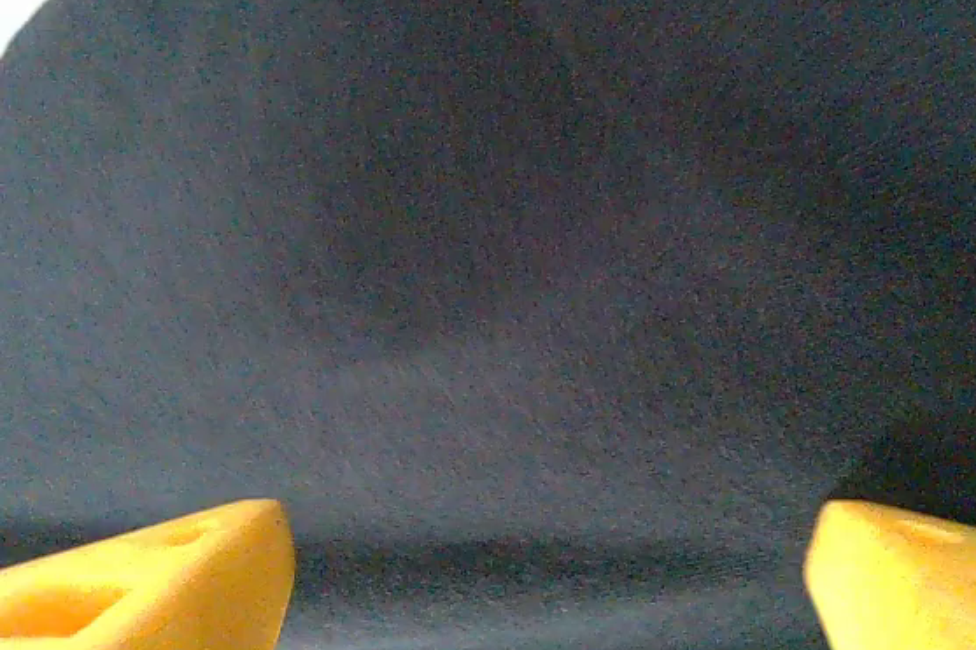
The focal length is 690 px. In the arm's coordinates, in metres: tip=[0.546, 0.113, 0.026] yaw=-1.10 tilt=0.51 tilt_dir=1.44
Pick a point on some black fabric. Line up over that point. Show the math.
Black fabric: at (561, 197)
Going straight down, the gripper lands at: (599, 493)
Gap right in the image ≈ -0.005 m
Gap up in the image ≈ 0.045 m
Image right, in the arm's axes = (cos(yaw), sin(yaw)) = (cos(-1.10), sin(-1.10)) = (0.454, -0.891)
Image up, in the arm's axes = (-sin(yaw), cos(yaw)) = (0.891, 0.454)
Move = gap right * image right + gap up * image up = -0.005 * (0.454, -0.891) + 0.045 * (0.891, 0.454) = (0.038, 0.025) m
New position = tip + move = (0.546, 0.113) + (0.038, 0.025) = (0.584, 0.138) m
Distance to move = sqrt(0.038^2 + 0.025^2) = 0.045 m
Already lined up (within 0.02 m)? 0.045 >= 0.02, so no
